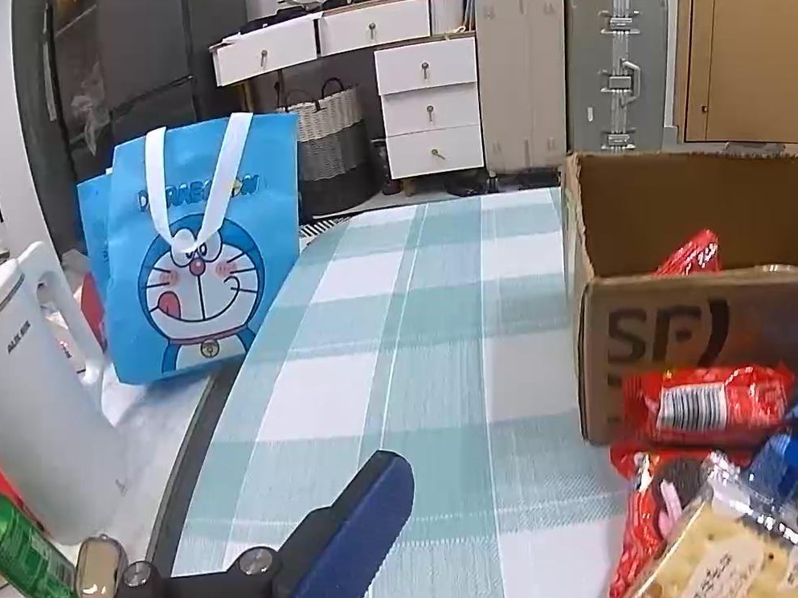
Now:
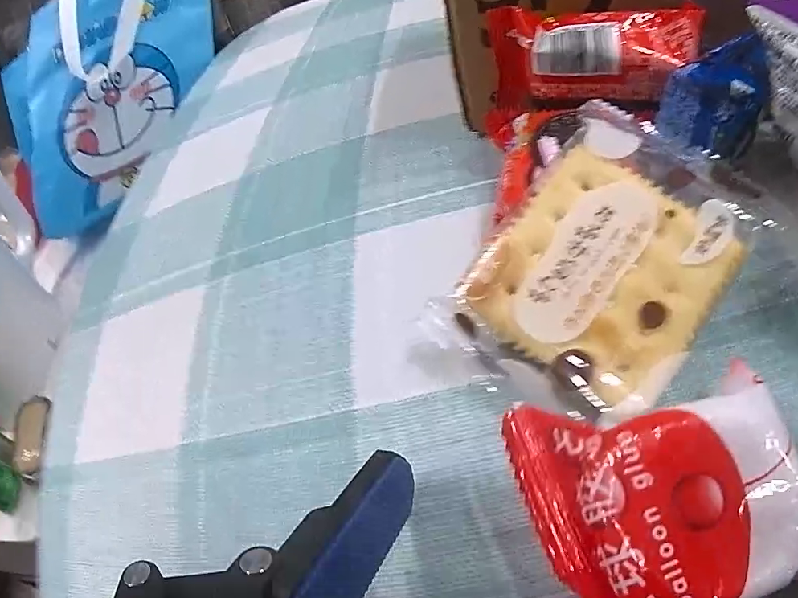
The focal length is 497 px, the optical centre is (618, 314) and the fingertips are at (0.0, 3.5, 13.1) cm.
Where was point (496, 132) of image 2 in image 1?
[618, 460]
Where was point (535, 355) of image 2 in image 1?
out of view
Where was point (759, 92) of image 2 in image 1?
out of view
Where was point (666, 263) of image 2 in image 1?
[767, 590]
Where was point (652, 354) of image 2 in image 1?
out of view
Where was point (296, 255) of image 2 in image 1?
[442, 541]
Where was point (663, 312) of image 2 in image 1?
out of view
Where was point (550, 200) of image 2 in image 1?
[686, 549]
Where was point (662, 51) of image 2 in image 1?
[758, 408]
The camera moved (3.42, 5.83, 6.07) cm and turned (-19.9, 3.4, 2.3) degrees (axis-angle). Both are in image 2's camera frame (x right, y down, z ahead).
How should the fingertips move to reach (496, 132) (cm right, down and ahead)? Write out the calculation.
Match in image 1: (618, 460)
Lens distortion: too large to triangulate
Depth by eye ≈ 17.9 cm
Right of the camera ≈ -4.7 cm
Down from the camera ≈ -7.1 cm
From the fingertips = (right, down, depth) - fingertips = (-4.7, -7.1, 17.9) - (0.0, 3.5, 13.1) = (-4.7, -10.6, 4.8) cm
Between the fingers? no
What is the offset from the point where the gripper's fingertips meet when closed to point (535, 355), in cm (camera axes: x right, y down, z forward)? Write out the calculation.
Match in image 1: out of view, so can't triangulate
Depth by eye ≈ 12.3 cm
Right of the camera = (x - centre x) · depth / focal length = (535 - 618) · 12.3 / 497 = -2.1 cm
Down from the camera = (y - centre y) · depth / focal length = (355 - 314) · 12.3 / 497 = 1.0 cm
From the fingertips = (right, down, depth) - fingertips = (-2.1, 1.0, 12.3) - (0.0, 3.5, 13.1) = (-2.1, -2.5, -0.8) cm
Between the fingers? no
